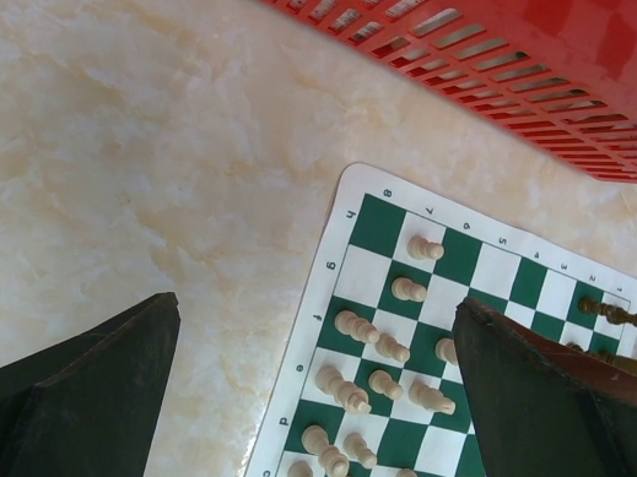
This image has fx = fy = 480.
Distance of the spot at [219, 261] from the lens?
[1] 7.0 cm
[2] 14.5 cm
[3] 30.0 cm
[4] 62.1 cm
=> 3
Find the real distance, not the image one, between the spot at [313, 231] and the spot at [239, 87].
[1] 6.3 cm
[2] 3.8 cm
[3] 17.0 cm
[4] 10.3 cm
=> 4
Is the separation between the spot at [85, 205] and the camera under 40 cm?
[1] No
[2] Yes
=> 2
